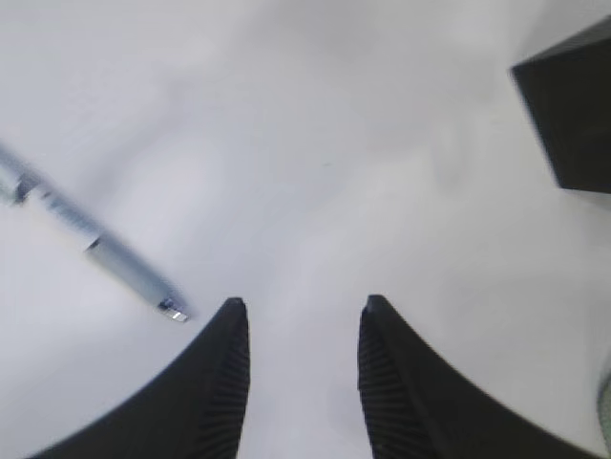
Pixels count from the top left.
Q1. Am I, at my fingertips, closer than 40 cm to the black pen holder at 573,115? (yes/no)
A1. Yes

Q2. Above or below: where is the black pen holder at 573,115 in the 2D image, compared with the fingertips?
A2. Above

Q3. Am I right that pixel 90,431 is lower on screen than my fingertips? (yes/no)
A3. Yes

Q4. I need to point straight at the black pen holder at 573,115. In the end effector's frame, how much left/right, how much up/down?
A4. Right 12.7 cm, up 2.4 cm

